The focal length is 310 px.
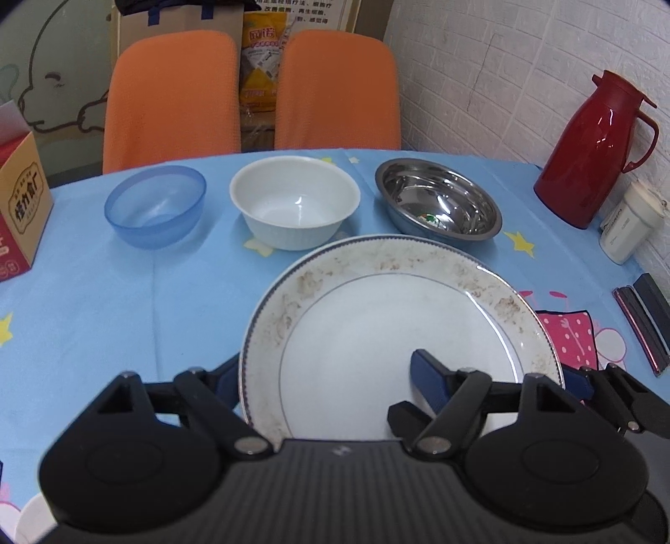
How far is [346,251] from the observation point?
0.17 m

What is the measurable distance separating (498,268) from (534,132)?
1.612 ft

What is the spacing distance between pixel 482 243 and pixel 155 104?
758 mm

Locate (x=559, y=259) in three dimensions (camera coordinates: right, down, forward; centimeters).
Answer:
(29.6, -2.7, 35.8)

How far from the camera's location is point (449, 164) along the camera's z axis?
464 mm

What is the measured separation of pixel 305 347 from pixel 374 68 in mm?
871

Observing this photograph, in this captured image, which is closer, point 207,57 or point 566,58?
point 566,58

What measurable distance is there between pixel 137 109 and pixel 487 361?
839 mm

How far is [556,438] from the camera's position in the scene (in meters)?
0.05

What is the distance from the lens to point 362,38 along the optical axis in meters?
0.69

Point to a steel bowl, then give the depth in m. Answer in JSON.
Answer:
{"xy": [438, 205], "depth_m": 0.341}

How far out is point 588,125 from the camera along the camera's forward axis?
1.147 ft

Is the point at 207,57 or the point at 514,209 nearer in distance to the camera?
the point at 514,209

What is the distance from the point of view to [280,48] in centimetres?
88.0

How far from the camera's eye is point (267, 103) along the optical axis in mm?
971

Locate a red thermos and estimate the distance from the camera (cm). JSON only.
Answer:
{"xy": [595, 147], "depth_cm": 35.3}

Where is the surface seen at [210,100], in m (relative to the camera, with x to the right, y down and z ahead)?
(-0.317, -0.420, 0.599)

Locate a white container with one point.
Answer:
[630, 228]

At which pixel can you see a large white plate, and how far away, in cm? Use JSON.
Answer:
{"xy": [398, 331], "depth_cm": 16.9}

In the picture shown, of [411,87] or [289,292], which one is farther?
[411,87]

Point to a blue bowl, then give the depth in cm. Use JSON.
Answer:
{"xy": [156, 205], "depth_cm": 27.8}

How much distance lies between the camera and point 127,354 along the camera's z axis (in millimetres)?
178

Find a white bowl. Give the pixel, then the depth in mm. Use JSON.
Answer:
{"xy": [294, 207], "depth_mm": 310}
